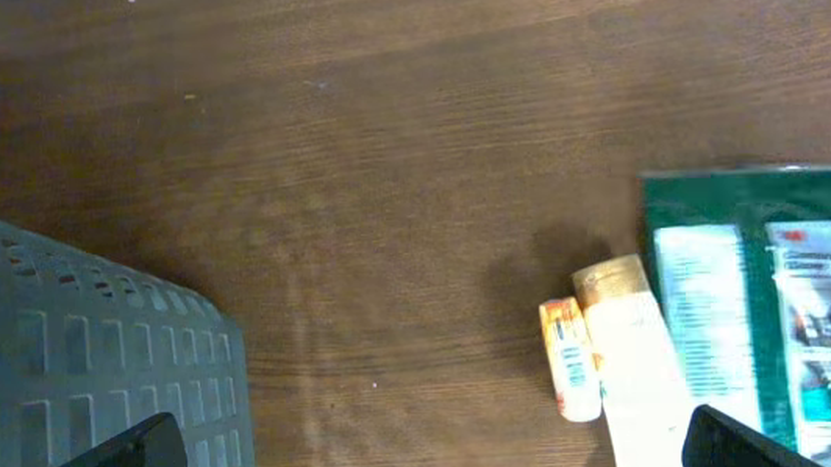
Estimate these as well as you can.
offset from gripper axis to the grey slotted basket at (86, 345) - 0.16 m left; 0.06 m down
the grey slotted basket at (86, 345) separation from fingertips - 0.20 m
